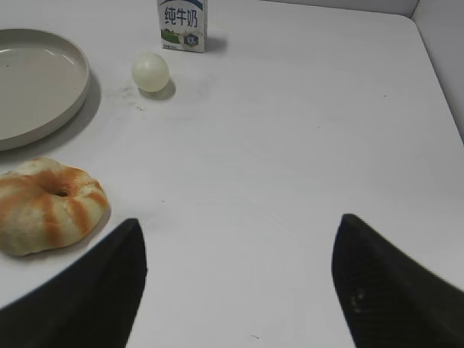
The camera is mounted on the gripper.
<question>How far is it, along the gripper's heading, from the fingertips to the croissant at pixel (46, 204)?
(1) 14.2 inches (2) 26.2 inches (3) 7.7 inches</question>
<answer>3</answer>
<question>Quick one: is the croissant at pixel (46, 204) leftward of the tool tip?
(1) No (2) Yes</question>
<answer>2</answer>
